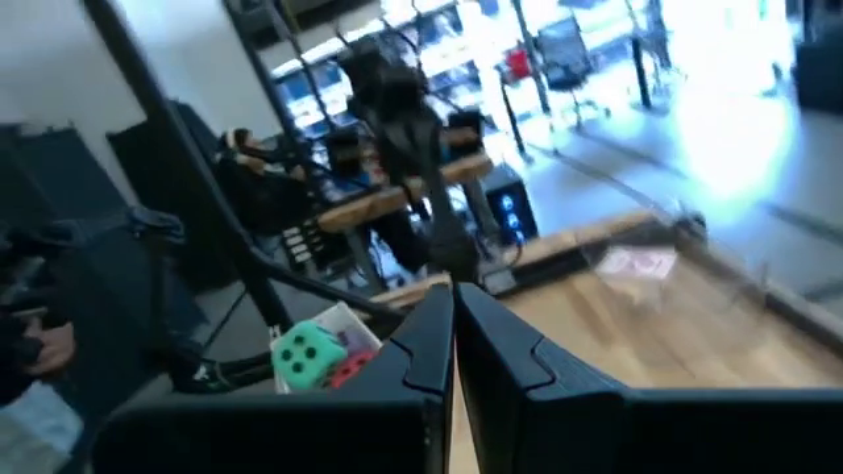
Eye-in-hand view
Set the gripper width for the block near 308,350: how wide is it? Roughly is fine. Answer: 0.09 metres
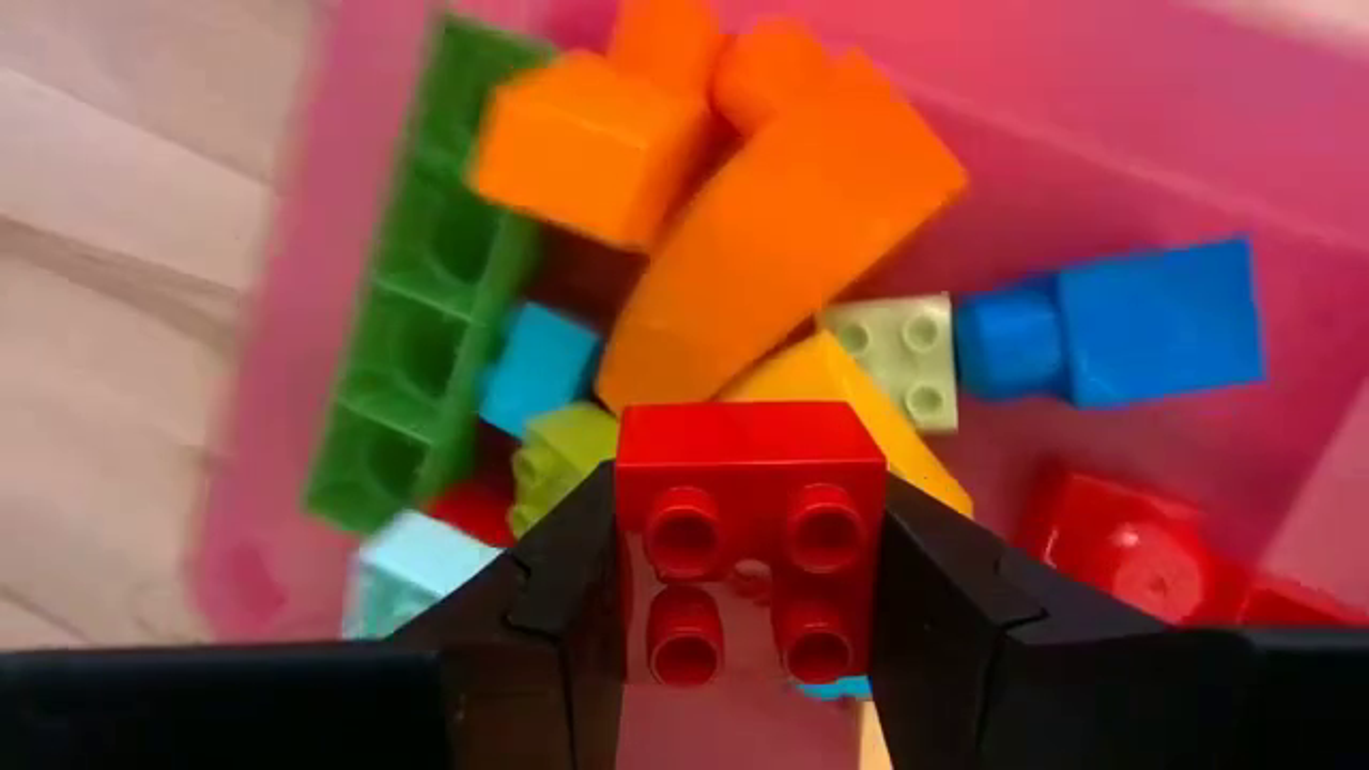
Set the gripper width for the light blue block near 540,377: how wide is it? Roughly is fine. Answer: 0.02 metres
